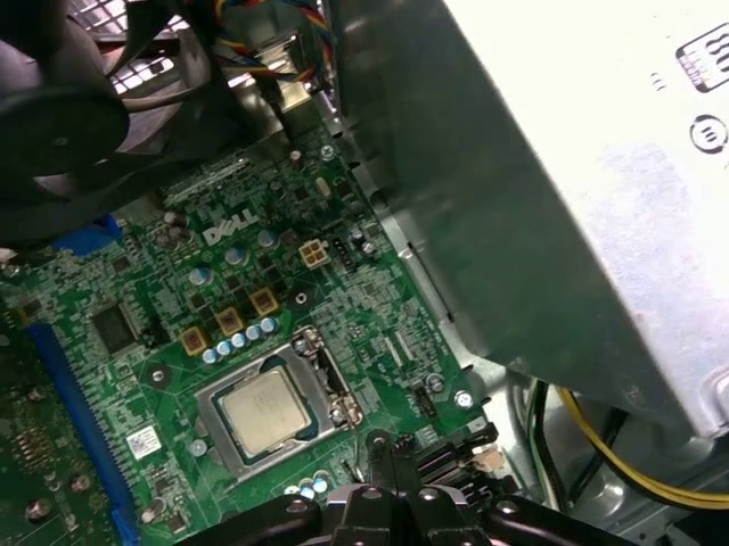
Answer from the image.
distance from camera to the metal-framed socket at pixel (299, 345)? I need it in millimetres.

About 207mm from the camera.

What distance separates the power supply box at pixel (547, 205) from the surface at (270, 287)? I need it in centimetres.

Best guess: 15cm.

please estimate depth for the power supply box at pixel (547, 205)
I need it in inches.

It's 3in away.

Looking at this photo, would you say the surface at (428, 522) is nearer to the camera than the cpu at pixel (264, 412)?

Yes.

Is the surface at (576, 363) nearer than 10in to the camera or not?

Yes.

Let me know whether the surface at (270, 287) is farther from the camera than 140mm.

Yes.

